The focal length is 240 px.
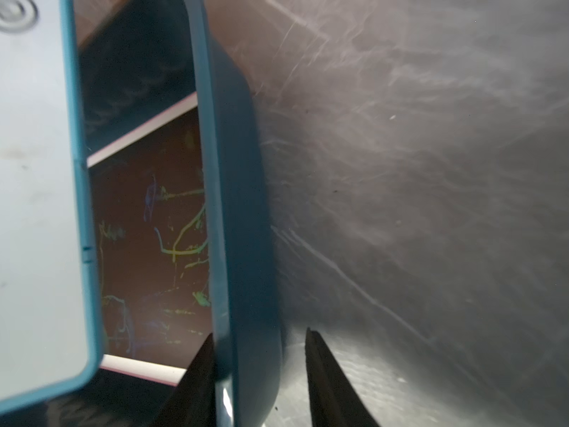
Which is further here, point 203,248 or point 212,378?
point 203,248

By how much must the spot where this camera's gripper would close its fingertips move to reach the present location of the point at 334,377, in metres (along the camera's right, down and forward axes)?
(0.022, -0.004, -0.024)

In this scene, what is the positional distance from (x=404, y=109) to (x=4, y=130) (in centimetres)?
16.1

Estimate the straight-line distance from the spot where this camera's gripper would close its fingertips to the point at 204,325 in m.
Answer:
0.073

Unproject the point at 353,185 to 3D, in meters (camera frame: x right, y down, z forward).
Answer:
(0.038, -0.015, 0.138)

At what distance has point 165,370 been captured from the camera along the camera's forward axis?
162 millimetres

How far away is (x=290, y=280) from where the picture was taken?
14.9 cm

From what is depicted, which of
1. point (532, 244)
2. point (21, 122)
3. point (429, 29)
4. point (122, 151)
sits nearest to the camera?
point (21, 122)

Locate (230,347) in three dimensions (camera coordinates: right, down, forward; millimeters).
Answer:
(-18, 41, 79)

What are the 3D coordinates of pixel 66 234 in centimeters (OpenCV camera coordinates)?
(-6.4, 0.6, 6.5)

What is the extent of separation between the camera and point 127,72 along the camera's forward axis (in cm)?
16.4

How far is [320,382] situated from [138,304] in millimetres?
164

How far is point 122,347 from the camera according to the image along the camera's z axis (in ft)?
0.604

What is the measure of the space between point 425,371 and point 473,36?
0.486 ft

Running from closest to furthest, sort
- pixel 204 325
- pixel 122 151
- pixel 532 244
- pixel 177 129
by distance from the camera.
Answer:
pixel 532 244 → pixel 204 325 → pixel 177 129 → pixel 122 151

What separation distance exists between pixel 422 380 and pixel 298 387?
0.211 ft

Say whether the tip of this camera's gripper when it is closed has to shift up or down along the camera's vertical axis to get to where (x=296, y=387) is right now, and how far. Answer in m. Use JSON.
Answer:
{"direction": "down", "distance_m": 0.045}

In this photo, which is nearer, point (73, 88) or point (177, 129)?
point (73, 88)

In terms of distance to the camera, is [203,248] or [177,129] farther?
[177,129]

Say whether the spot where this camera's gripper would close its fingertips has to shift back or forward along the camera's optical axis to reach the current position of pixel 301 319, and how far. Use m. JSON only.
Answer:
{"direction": "forward", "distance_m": 0.048}

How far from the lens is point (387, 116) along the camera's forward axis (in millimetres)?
133

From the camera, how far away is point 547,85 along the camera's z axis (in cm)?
10.8

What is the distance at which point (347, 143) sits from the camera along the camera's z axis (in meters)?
0.142

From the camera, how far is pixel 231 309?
8.1 cm

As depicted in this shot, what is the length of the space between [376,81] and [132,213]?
0.658 ft

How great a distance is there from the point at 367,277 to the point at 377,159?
59 mm

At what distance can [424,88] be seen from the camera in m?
0.127
